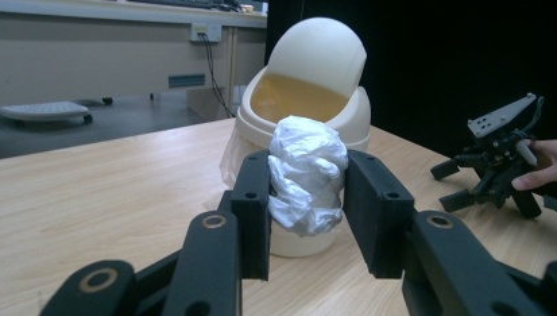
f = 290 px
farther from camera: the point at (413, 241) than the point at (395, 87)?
No.

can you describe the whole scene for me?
a black two-fingered gripper is holding a crumpled white wad in front of a small cream bin with its swing lid tilted open, on a light wooden table. over on the right, a hand is holding another black gripper-like device against a dark backdrop. behind the table there's a desk or counter with a socket and some cables.

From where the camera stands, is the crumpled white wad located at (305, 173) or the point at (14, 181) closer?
The crumpled white wad located at (305, 173).

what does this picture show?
it shows a black gripper holding a crumpled white wad in front of a little cream bin on a wooden table.

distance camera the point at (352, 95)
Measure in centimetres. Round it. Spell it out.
Twenty-six centimetres.

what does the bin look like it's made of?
it looks like it's made of plastic.

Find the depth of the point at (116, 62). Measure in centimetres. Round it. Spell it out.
One hundred thirty-five centimetres.

